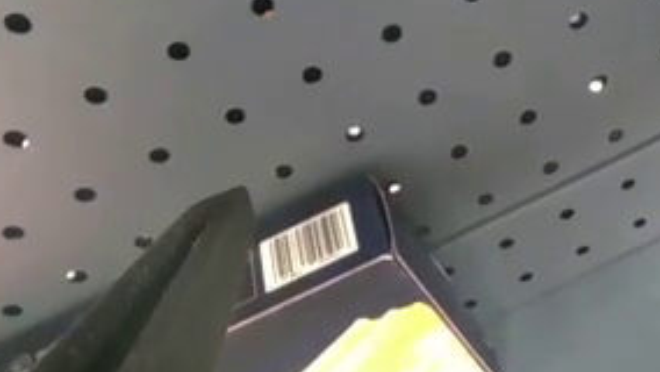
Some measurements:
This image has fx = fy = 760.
Query: Find the distance between the surface at (531,36) and the camera. Use a full sentence.
Result: The surface at (531,36) sits 21.0 centimeters from the camera.
Query: How far off is the surface at (607,110) from whoever took this picture? Use a full sentence.
Result: From where the picture was taken, the surface at (607,110) is about 23.2 centimeters away.
Query: Say how far the surface at (542,201) is from the surface at (570,29). Use a full sentence.
Result: As the crow flies, the surface at (542,201) to the surface at (570,29) is 6.7 centimeters.
Query: Could you work out the distance between the surface at (219,175) and the surface at (607,110)? Use a full sentence.
Result: From the surface at (219,175) to the surface at (607,110) it is 12.0 centimeters.
Query: dist the surface at (135,177) to the surface at (531,36)? Use a full sentence.
Result: The direct distance between the surface at (135,177) and the surface at (531,36) works out to 11.5 centimeters.
Query: does the camera sit more than 55 centimeters from the surface at (219,175)
Result: no
